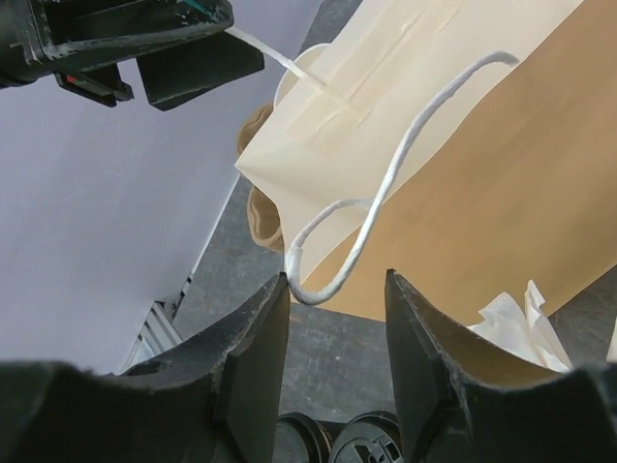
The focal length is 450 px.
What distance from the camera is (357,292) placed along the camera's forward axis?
0.225m

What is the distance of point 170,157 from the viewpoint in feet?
2.616

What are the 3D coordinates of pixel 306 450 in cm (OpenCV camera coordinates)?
(-0.1, 18.2, 37.1)

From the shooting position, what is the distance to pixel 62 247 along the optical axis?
752mm

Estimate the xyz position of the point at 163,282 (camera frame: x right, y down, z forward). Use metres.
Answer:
(-0.276, 0.099, 0.880)

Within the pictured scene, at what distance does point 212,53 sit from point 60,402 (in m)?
0.275

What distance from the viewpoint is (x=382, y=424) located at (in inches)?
12.91

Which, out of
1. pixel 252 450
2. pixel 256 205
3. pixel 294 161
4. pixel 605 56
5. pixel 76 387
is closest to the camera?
pixel 76 387

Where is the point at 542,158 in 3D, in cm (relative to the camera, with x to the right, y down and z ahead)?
(11.0, -3.4, 20.2)

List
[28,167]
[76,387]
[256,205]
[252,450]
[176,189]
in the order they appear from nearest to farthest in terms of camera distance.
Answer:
[76,387], [252,450], [256,205], [28,167], [176,189]

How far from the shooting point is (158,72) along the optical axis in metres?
0.283

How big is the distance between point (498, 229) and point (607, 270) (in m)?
0.184

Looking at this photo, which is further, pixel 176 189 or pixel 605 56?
pixel 176 189

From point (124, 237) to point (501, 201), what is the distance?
0.722 meters

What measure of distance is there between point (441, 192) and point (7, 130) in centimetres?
67.6

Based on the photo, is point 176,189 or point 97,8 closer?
point 97,8

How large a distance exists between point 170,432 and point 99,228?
795mm

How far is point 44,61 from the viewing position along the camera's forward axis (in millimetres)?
211

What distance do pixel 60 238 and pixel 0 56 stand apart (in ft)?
1.847

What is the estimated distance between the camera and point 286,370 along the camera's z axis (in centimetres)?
57.9

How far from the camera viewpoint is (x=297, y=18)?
2.743 feet

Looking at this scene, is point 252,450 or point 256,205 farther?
point 256,205

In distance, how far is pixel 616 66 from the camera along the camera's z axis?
0.176m
